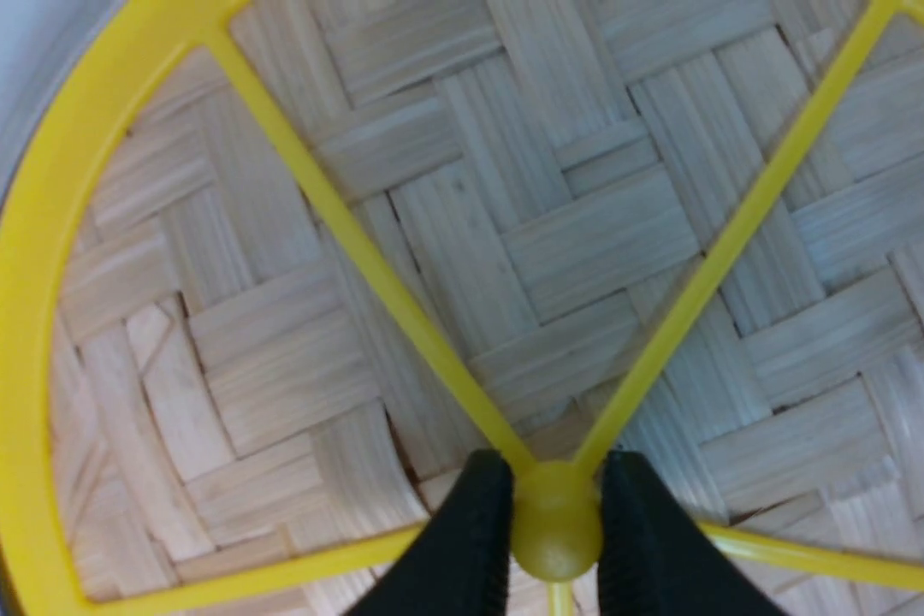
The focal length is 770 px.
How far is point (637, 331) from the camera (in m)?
0.126
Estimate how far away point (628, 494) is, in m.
0.100
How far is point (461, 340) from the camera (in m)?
0.126
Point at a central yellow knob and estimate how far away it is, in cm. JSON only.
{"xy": [558, 518], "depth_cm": 11.2}
